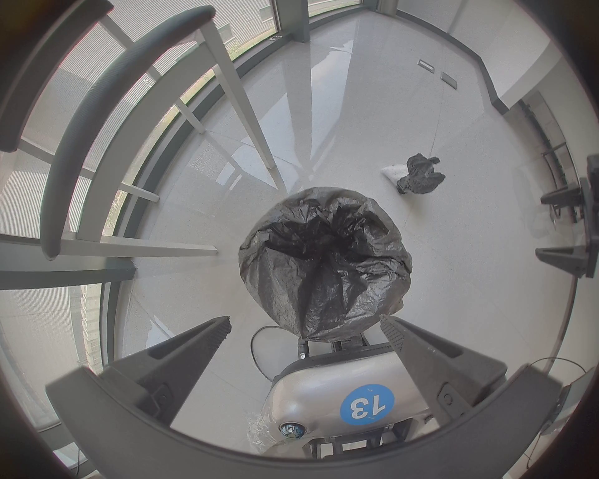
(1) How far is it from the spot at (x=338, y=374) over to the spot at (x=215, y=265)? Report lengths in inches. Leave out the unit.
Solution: 17.7
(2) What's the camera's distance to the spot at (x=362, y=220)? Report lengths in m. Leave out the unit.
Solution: 0.233
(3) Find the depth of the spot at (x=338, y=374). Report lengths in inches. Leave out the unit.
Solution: 8.6
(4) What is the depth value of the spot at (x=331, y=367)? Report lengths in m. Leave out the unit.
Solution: 0.233
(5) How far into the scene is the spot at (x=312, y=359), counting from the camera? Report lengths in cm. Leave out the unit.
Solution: 27.3
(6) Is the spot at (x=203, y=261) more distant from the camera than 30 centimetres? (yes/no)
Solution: Yes
